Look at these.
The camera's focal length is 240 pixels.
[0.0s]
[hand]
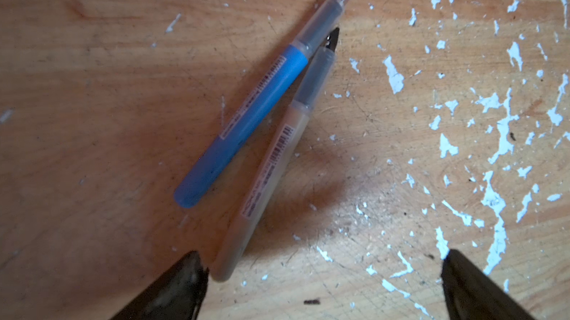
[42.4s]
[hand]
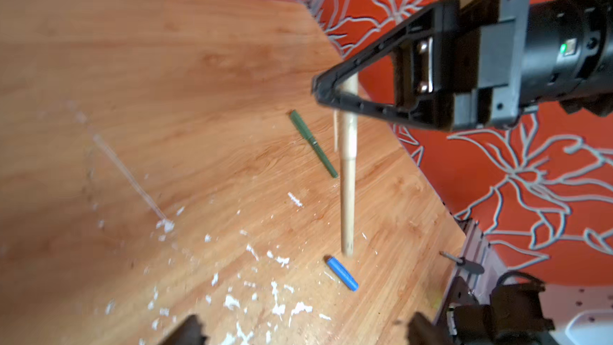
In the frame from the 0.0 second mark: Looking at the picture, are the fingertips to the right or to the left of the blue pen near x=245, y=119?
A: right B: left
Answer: A
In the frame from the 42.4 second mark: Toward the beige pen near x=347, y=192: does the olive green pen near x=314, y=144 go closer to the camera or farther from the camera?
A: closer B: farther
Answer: A
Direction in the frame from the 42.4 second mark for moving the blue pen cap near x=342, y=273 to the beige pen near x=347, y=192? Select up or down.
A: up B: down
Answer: A
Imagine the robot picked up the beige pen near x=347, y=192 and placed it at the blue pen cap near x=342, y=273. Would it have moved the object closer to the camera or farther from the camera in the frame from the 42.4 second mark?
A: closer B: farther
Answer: B
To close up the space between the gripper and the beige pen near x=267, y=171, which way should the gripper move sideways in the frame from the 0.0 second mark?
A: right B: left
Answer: B
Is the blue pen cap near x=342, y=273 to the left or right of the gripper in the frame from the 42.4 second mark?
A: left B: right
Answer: B
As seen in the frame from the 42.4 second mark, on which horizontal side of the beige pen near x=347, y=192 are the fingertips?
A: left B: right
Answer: A
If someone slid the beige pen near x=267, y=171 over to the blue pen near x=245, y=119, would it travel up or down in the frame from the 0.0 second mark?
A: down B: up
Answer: B
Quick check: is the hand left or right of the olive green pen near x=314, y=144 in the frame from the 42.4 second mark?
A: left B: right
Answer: A
